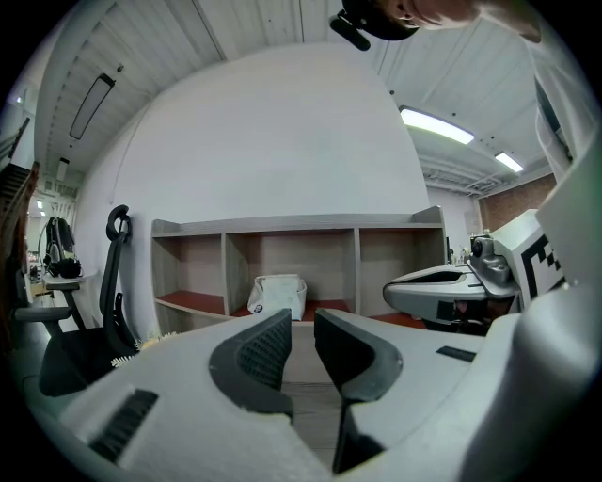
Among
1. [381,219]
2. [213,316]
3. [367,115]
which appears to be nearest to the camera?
[213,316]

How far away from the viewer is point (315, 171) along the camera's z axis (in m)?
0.435

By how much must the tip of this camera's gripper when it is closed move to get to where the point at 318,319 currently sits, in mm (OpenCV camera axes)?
(5, 8, -8)

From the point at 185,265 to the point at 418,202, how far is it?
872 millimetres

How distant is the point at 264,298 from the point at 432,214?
48.0 centimetres

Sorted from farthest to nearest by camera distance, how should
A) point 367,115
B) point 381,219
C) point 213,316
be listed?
1. point 367,115
2. point 381,219
3. point 213,316

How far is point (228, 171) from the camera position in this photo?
45.9cm

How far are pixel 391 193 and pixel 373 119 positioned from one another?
344 millimetres

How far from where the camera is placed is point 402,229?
1.023 feet

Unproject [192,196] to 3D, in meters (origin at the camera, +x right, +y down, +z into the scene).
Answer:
(-0.430, -0.173, 0.463)

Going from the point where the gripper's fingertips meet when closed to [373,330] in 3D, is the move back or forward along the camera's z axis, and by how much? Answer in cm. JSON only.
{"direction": "back", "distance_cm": 4.7}

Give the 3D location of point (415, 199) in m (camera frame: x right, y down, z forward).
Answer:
(0.393, -0.143, 0.408)

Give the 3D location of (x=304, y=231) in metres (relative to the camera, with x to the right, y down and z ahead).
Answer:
(0.005, -0.021, 0.319)

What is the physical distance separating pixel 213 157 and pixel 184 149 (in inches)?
8.85

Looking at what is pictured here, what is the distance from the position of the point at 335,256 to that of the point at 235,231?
0.933 feet

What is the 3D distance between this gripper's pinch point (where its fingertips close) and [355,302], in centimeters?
22.3

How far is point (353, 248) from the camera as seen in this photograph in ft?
0.988

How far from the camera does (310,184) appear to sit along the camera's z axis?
43.3cm

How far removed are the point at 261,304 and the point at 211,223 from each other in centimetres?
33.7

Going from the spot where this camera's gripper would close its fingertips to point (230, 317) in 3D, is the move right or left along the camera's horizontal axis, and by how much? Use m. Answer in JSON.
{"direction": "left", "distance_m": 0.178}

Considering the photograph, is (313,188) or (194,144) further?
(194,144)

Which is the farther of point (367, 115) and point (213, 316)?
point (367, 115)

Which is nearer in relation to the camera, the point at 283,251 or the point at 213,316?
the point at 213,316

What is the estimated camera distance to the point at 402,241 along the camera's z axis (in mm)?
402

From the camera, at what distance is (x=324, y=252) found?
0.422 m

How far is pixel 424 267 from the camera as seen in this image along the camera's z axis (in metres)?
0.344

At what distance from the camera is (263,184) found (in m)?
0.444
